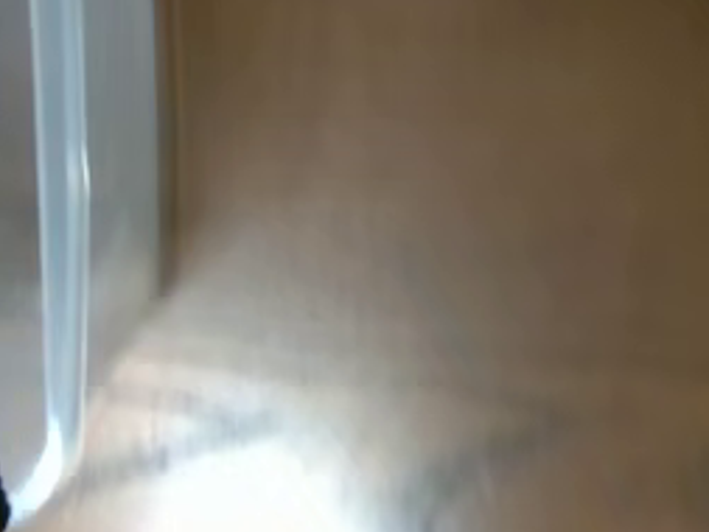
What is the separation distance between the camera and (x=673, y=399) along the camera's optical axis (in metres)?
0.270

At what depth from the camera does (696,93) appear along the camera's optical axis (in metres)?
0.250

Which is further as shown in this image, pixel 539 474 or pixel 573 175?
pixel 539 474

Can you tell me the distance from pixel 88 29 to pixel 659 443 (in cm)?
20.8

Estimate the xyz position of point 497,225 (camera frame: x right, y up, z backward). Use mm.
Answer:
(42, 12, -263)

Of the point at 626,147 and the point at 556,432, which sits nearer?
the point at 626,147

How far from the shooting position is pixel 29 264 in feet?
0.910

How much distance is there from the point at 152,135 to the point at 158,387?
7.6 centimetres

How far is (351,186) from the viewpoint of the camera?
0.265 m

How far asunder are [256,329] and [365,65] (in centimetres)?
8.4

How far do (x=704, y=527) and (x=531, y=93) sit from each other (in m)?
0.142

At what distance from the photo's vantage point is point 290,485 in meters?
0.286

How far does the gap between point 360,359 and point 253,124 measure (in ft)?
0.250

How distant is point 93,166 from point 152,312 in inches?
1.83

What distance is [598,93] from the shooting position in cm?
25.3

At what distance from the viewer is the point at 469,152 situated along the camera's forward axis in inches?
10.22

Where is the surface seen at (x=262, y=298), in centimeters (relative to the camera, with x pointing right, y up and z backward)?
(-2.7, -0.9, -27.4)

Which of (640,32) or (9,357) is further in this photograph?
(9,357)

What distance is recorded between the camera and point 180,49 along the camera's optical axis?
0.853 feet

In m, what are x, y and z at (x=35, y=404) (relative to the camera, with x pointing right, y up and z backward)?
(-0.096, -0.041, -0.287)

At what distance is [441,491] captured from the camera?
11.12 inches
